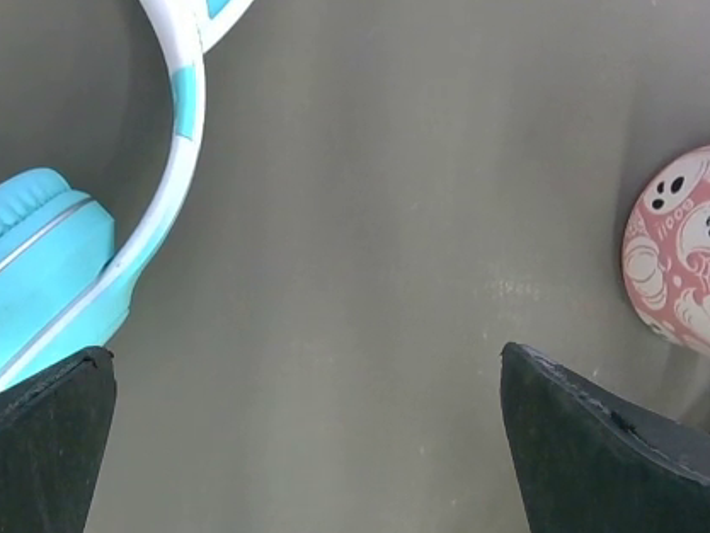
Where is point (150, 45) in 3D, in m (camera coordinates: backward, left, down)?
(-0.234, 0.073, -0.079)

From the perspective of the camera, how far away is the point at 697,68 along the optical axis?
0.926ft

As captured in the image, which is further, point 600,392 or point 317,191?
point 317,191

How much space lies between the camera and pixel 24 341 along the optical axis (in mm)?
174

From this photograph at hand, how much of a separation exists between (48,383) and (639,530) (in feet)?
0.314

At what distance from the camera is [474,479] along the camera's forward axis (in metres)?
0.288

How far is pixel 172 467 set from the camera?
0.258 meters

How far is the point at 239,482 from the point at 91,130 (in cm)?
14.9

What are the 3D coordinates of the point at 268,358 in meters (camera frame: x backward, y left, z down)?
(-0.260, 0.034, 0.036)

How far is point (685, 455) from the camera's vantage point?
88 mm

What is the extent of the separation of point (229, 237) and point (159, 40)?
7.5 cm

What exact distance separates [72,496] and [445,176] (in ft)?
0.615

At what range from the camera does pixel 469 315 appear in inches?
10.87

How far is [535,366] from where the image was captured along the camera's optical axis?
0.129m

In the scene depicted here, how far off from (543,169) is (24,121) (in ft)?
0.652

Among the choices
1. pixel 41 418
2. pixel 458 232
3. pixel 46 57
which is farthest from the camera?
pixel 458 232

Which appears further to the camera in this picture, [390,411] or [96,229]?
[390,411]

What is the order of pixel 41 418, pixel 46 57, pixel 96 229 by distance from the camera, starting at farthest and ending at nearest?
1. pixel 46 57
2. pixel 96 229
3. pixel 41 418

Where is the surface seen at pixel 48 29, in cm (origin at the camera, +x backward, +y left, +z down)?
(-22.6, 10.8, -8.3)

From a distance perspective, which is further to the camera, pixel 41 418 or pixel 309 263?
pixel 309 263

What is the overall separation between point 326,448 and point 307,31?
163mm

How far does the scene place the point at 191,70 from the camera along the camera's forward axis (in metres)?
0.207

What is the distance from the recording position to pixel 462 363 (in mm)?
279
